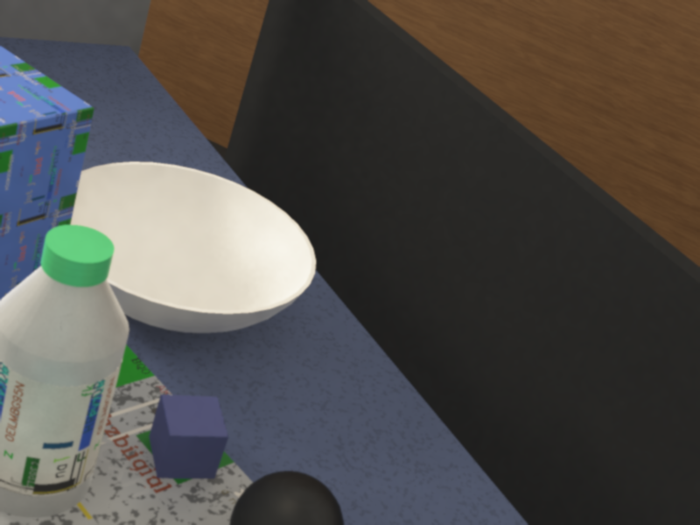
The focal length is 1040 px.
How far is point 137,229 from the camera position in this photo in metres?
0.732

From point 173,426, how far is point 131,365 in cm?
9.3

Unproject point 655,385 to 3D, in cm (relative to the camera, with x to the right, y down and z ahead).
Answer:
(21.4, 8.6, 72.9)

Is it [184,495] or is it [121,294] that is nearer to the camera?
[184,495]

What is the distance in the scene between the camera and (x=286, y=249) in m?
0.728

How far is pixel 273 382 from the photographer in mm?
656

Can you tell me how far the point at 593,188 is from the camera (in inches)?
30.64

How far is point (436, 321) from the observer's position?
0.916 meters

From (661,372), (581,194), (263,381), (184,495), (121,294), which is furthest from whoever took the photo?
(581,194)

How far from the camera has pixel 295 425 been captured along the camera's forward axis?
628 mm

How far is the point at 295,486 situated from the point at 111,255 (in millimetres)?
141

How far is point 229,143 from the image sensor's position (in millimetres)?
1193

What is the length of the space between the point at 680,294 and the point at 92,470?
0.409m

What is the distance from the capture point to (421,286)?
0.930 metres

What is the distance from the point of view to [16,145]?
49.8cm

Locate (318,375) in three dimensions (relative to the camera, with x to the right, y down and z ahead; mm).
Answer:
(-21, 74, 677)

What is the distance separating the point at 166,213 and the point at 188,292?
0.253 ft

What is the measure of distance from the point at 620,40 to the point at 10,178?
223.8cm

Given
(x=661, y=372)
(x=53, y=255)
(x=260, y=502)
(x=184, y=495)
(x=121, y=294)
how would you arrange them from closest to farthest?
(x=53, y=255), (x=260, y=502), (x=184, y=495), (x=121, y=294), (x=661, y=372)

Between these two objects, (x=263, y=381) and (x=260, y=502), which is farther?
(x=263, y=381)

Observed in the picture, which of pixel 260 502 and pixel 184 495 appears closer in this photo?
pixel 260 502

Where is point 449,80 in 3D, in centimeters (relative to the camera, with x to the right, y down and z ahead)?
(8.5, -15.5, 88.5)

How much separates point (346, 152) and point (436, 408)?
0.264 meters
